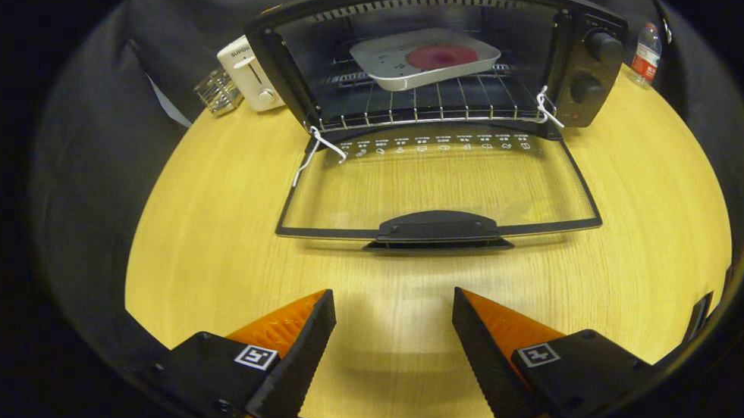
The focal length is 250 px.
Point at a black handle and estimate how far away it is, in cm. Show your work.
Location: (438, 227)
Opposite edges: (377, 231), (498, 228)
Size in pixels = √((498 - 377)² + (231 - 228)²) = 121 px
Physical size ≈ 8.0 cm
Depth = focal length × physical size / size in pixels = 250 × 8.0 / 121 = 16.5 cm
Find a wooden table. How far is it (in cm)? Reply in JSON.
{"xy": [209, 236], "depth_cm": 23.6}
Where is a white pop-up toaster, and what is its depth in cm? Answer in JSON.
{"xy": [251, 73], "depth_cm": 27.9}
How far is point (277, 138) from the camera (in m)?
0.33
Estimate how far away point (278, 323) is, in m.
0.09
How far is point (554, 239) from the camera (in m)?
0.17
